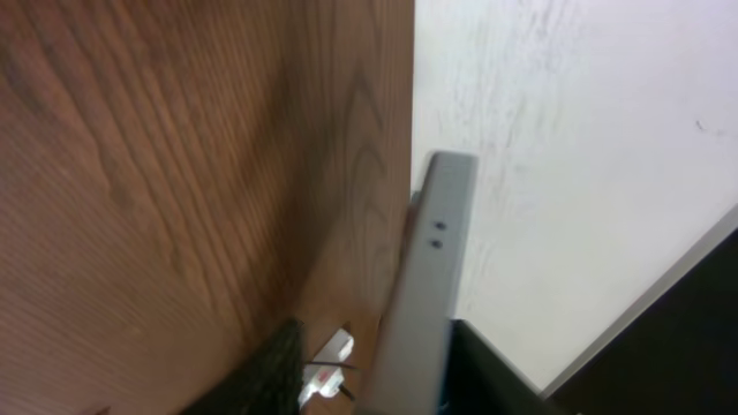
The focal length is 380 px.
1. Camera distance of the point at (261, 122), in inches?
around 12.7 in
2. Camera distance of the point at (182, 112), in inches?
around 10.4 in
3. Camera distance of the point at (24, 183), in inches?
around 8.3 in
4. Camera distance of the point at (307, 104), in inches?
around 14.0 in
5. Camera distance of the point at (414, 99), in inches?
around 20.0 in
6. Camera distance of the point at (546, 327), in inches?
around 26.3 in
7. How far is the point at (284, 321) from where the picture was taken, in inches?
around 20.5 in
